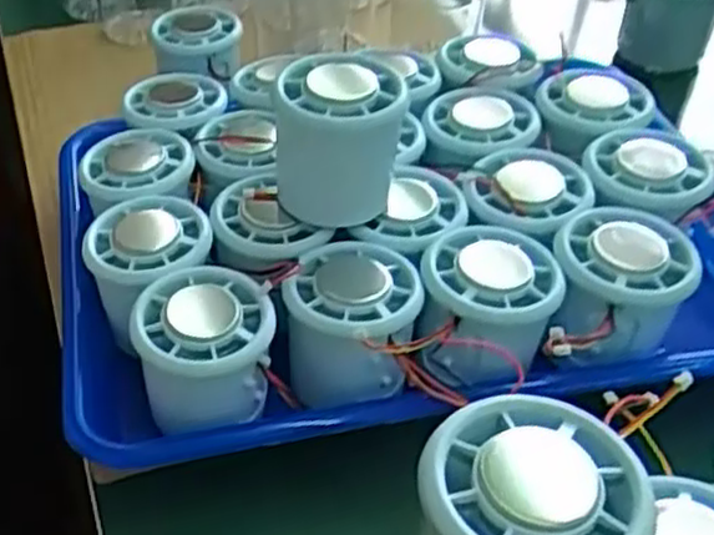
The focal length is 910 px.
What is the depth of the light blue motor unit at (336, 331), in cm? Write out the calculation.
Edge pixels: (350, 241), (350, 404)
True size ≈ 6.7 cm
Size in the image = 404 - 241 = 163 px
Depth = focal length * true size / size in the image = 910 * 6.7 / 163 = 37.4 cm
